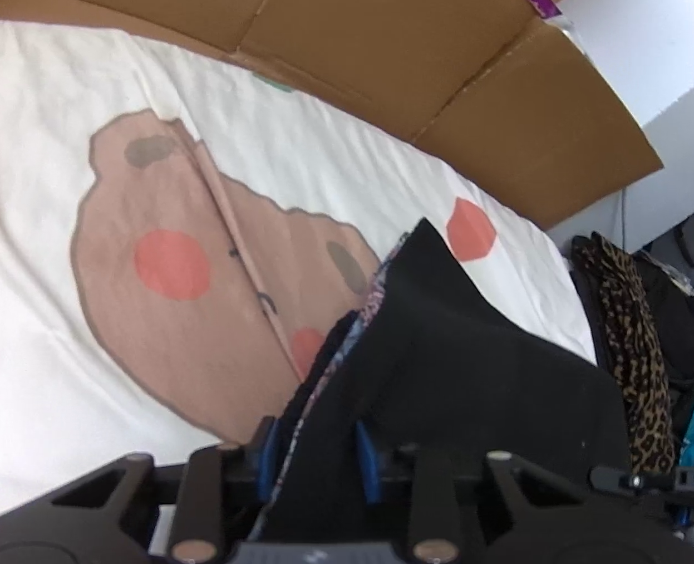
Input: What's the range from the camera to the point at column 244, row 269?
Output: 20 centimeters
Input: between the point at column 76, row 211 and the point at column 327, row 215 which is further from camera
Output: The point at column 327, row 215
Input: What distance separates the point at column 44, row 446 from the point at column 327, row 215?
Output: 21 centimeters
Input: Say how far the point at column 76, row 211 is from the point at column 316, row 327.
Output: 13 centimeters
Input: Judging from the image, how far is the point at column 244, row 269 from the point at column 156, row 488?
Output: 13 centimeters
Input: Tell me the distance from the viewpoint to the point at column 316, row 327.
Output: 21 centimeters
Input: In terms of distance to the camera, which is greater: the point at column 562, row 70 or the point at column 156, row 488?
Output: The point at column 562, row 70
